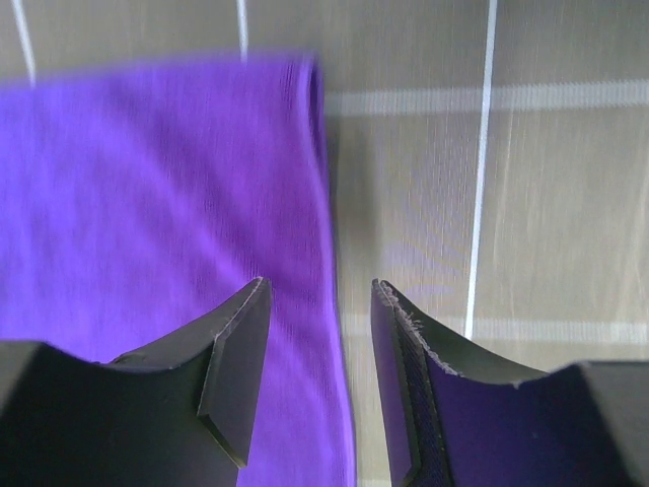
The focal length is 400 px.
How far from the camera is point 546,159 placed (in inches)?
6.71

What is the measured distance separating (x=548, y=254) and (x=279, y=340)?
0.138 m

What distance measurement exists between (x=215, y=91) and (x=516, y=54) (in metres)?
0.131

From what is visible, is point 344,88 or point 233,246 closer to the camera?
point 344,88

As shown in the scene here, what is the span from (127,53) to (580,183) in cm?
21.3

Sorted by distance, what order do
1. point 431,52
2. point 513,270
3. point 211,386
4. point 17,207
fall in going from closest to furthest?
1. point 211,386
2. point 431,52
3. point 513,270
4. point 17,207

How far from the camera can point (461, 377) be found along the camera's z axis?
0.196 ft

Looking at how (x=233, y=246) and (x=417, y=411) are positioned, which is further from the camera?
(x=233, y=246)

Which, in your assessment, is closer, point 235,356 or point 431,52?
point 235,356

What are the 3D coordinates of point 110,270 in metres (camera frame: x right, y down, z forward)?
(-0.118, 0.015, 0.216)

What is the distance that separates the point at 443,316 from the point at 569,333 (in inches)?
2.37

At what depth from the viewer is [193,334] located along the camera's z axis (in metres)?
0.089

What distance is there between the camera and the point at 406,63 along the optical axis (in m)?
0.168

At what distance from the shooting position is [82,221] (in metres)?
0.211

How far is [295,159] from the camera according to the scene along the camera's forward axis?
0.184 m

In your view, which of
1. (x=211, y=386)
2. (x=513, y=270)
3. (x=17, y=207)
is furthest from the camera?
(x=17, y=207)

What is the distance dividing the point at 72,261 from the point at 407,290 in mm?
183

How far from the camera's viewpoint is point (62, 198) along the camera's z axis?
209mm

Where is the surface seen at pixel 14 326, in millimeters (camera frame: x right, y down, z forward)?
(-187, 50, 236)

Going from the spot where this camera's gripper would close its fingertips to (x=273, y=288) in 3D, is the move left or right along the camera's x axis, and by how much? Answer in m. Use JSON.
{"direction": "left", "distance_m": 0.024}

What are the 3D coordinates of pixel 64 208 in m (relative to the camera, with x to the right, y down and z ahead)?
(-0.140, -0.018, 0.210)

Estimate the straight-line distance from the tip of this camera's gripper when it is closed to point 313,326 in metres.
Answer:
0.060

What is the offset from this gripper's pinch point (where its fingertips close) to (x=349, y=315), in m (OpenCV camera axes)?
(0.015, 0.019, 0.055)

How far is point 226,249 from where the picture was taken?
200 mm

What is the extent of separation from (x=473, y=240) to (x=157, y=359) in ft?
0.501

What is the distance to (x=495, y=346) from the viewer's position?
19.7 centimetres

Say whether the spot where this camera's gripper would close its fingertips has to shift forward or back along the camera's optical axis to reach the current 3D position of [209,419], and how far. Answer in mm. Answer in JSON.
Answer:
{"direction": "back", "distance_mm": 76}
